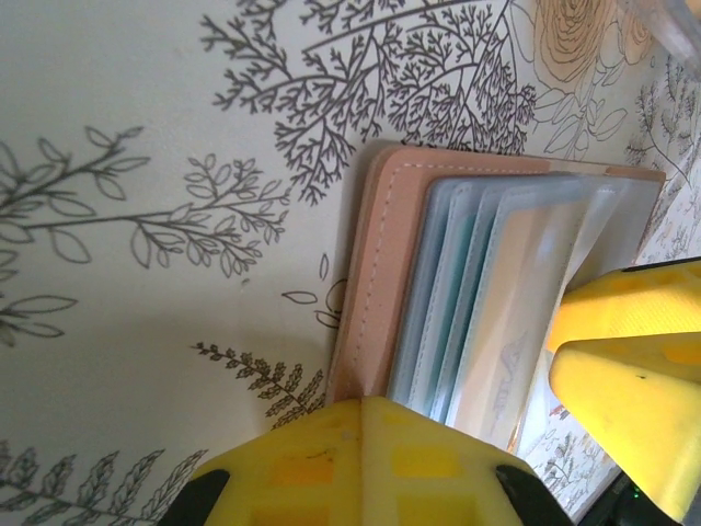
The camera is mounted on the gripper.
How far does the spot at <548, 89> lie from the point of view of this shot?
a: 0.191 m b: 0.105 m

b

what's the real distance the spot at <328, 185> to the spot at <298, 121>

0.012 m

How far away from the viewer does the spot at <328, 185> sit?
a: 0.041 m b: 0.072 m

b

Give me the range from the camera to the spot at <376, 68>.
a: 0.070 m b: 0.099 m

a

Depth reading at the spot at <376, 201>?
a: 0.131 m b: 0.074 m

b

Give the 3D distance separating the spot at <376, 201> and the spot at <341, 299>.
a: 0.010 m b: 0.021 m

b

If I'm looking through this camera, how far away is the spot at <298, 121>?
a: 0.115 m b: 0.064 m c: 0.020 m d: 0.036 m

b

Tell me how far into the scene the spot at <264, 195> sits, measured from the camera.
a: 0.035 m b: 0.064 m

b

